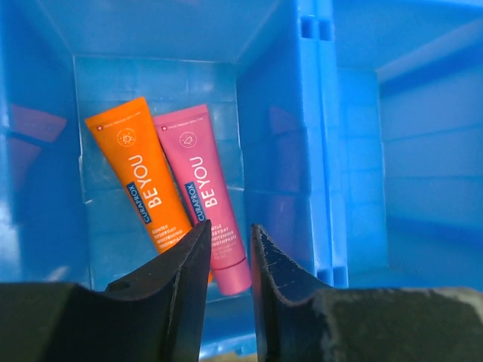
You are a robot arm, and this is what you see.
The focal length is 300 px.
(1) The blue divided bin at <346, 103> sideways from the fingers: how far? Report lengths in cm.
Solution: right by 10.8 centimetres
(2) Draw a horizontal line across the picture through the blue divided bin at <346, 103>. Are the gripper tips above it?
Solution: no
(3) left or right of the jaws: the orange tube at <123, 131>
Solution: left
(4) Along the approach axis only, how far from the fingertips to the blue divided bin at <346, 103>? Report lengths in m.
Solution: approximately 0.170 metres
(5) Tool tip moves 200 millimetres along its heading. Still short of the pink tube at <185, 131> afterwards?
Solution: no
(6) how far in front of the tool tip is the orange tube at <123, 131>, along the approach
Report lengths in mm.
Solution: approximately 92 millimetres
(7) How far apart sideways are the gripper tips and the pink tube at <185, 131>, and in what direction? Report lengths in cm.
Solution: left by 3.9 centimetres
